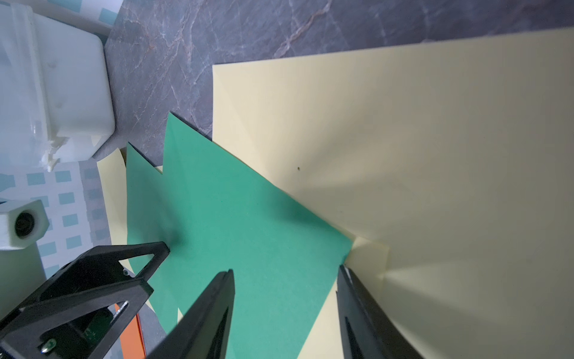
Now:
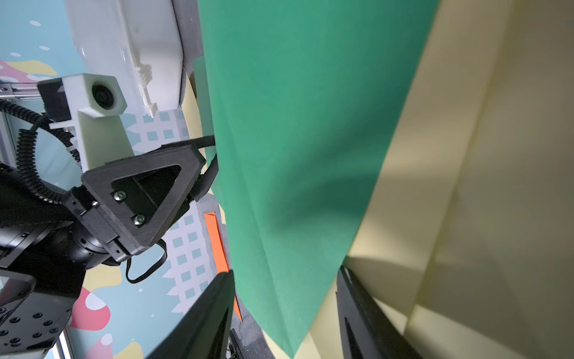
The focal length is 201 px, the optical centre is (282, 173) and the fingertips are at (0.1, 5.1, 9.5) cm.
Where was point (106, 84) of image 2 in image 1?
[31, 211]
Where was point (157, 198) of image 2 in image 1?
[92, 336]
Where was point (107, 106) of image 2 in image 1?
[25, 234]
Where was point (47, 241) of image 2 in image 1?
out of view
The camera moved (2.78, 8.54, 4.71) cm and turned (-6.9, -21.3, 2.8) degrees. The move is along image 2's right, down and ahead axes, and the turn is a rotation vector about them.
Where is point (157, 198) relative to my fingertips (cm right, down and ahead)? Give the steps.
Match in image 1: (92, 336)
Lens distortion: small, but non-square pixels can throw off triangulation
Estimated depth ≈ 17.0 cm
Right of the camera ≈ -10.6 cm
Down from the camera ≈ 1.9 cm
From the fingertips = (right, down, depth) - fingertips = (-10.6, 1.9, 17.0) - (0.1, 5.1, 9.5) = (-10.7, -3.2, 7.5) cm
Would the fingertips close on that exact spot? no
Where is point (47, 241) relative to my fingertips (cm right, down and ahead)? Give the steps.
Match in image 1: out of view, so can't triangulate
Estimated depth ≈ 19.9 cm
Right of the camera ≈ -23.4 cm
Down from the camera ≈ 6.3 cm
From the fingertips = (right, down, depth) - fingertips = (-23.4, 6.3, 19.9) - (0.1, 5.1, 9.5) = (-23.5, 1.2, 10.4) cm
Would the fingertips close on that exact spot? no
